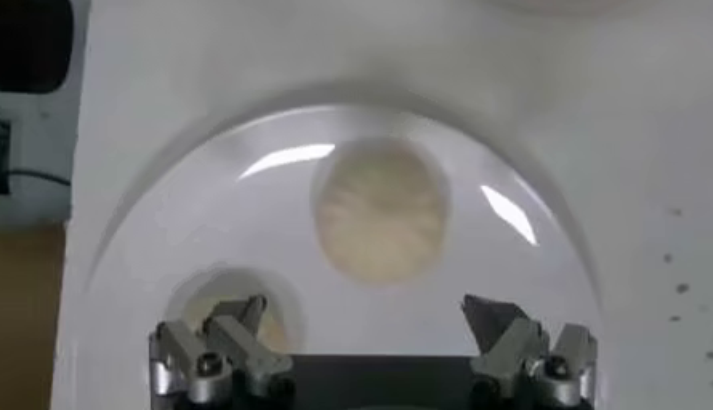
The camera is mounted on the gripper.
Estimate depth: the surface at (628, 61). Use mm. 336 millimetres.
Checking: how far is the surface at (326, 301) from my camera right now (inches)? 12.5 inches.
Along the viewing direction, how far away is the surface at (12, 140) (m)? 0.800 metres.
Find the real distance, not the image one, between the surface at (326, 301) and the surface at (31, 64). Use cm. 72.2 centimetres.
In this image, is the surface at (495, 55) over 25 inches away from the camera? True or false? False.
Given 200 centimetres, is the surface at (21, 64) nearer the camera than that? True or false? True.
